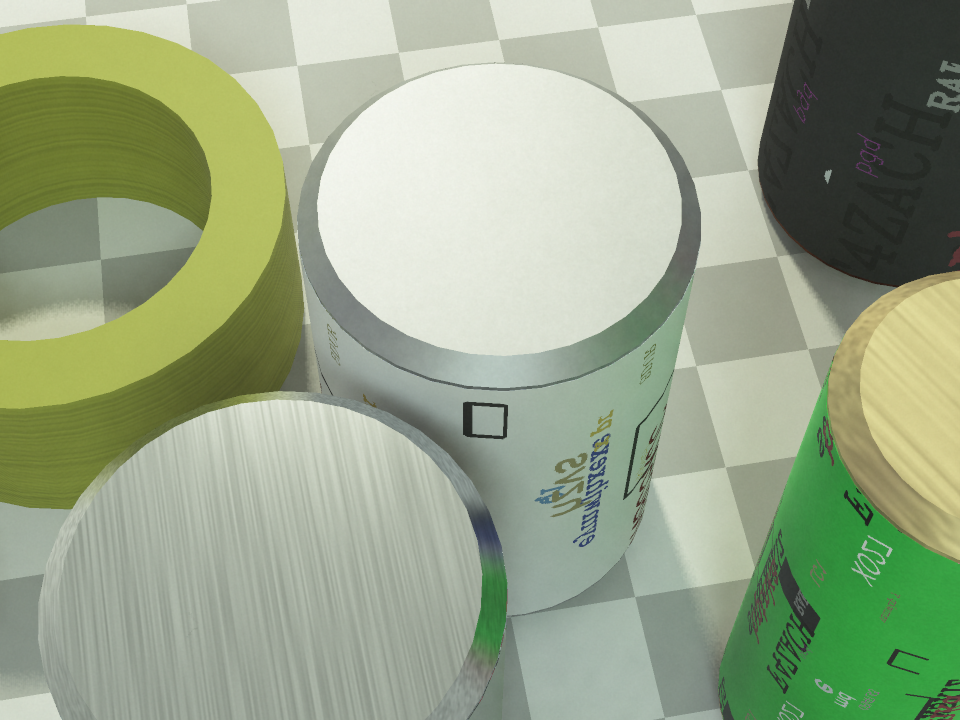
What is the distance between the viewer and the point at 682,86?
0.445 meters

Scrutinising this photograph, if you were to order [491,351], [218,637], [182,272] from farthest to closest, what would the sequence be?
1. [182,272]
2. [491,351]
3. [218,637]

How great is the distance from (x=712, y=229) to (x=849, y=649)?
173 millimetres

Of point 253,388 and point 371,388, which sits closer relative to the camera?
point 371,388

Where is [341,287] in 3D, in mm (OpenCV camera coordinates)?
(-24, -13, 277)

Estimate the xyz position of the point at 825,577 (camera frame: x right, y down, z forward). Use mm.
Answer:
(57, 36, 259)

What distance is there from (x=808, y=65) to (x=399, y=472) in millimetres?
169

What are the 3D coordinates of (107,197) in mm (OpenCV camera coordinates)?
(-100, -44, 424)

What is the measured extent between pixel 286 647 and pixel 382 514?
26 mm

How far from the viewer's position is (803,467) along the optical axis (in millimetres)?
258

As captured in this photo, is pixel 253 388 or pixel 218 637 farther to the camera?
pixel 253 388

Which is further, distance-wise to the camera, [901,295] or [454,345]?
[454,345]

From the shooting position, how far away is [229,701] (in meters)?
0.237

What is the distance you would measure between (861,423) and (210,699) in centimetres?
10.6

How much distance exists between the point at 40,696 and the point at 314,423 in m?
0.130

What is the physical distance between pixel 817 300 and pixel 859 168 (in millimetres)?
45

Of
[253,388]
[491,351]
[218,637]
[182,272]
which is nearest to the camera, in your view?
[218,637]

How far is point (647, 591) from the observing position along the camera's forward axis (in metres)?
0.365

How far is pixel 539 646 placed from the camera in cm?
35.8

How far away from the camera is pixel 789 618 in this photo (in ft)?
0.922

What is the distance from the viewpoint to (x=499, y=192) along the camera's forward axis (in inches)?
11.30

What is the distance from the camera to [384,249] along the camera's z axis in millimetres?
280

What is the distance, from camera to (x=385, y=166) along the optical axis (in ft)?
0.951
